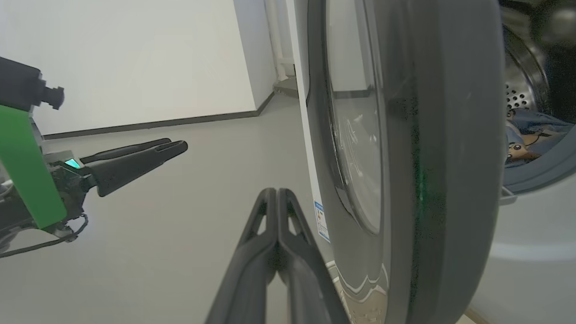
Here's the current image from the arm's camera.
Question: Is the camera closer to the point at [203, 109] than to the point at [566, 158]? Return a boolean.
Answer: false

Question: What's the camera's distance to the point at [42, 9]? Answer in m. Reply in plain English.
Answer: 1.57 metres or so.

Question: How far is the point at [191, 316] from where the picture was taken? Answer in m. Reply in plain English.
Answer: Roughly 0.59 metres from the viewpoint.

